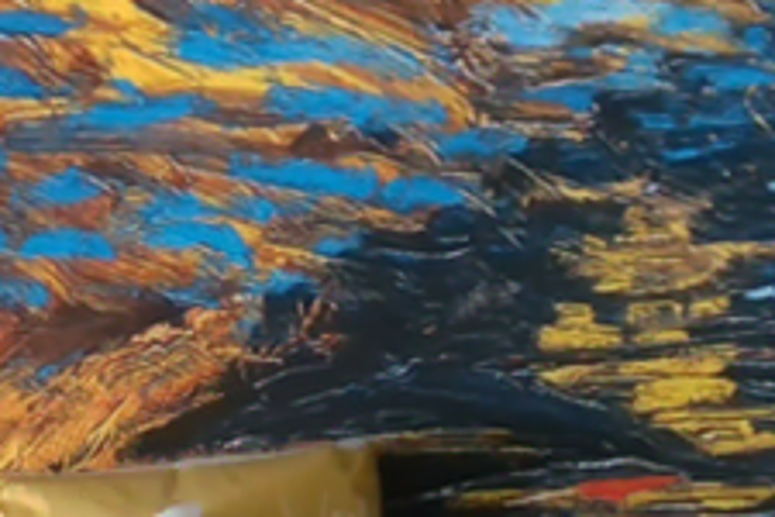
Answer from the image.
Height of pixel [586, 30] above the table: 0.00 m.
